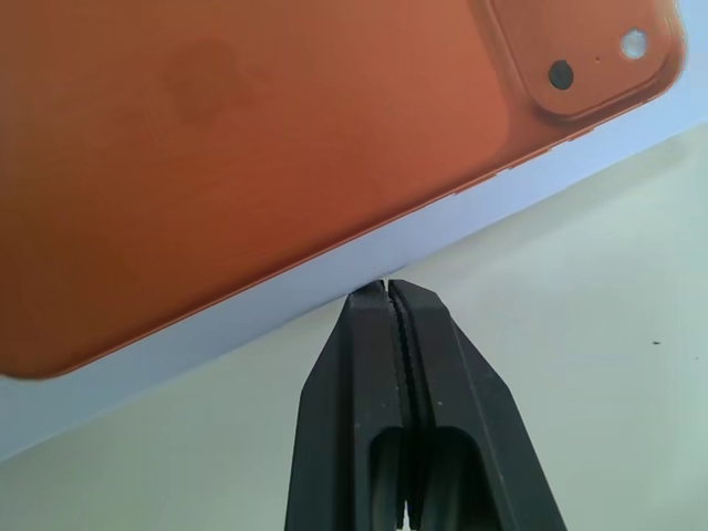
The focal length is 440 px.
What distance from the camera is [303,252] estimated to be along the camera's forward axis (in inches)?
3.83

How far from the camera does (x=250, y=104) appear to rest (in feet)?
0.306

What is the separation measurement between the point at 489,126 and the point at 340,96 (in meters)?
0.034

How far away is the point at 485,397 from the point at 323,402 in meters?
0.024

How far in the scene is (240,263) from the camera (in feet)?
0.316

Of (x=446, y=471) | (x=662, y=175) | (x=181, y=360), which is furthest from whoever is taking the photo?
(x=662, y=175)

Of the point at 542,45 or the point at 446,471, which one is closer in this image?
the point at 446,471

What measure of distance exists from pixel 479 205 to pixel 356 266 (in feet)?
0.094

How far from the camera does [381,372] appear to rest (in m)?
0.066

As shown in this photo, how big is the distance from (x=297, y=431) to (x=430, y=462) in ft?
0.064

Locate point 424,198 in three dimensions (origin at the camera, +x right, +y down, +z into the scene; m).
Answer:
(0.017, -0.015, 0.098)

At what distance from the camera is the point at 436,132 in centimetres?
9.7

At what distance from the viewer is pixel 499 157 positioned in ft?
0.326

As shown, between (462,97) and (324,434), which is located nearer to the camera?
(324,434)

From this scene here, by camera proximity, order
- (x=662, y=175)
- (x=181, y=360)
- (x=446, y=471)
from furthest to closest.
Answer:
1. (x=662, y=175)
2. (x=181, y=360)
3. (x=446, y=471)

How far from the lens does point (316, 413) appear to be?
64mm

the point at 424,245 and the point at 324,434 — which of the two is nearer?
the point at 324,434

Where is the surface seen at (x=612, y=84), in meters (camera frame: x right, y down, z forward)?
(0.058, -0.040, 0.095)

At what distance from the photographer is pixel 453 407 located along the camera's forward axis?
2.38 inches

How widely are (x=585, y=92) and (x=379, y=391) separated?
0.269ft

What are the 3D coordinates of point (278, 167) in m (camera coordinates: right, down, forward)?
(-0.015, -0.021, 0.095)

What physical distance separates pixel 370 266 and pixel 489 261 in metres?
0.040

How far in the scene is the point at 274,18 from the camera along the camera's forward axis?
9.1 cm
